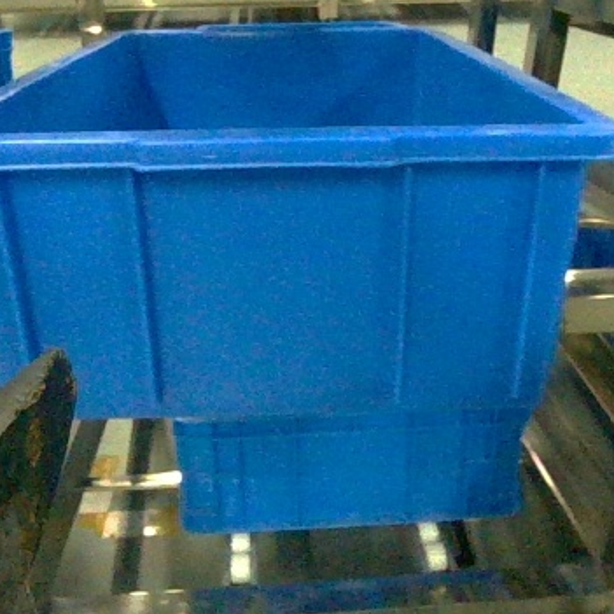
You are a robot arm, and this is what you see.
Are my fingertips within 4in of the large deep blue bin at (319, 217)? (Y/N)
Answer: N
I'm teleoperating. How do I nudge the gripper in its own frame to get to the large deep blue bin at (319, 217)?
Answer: left by 0.1in / down by 4.3in / forward by 8.9in
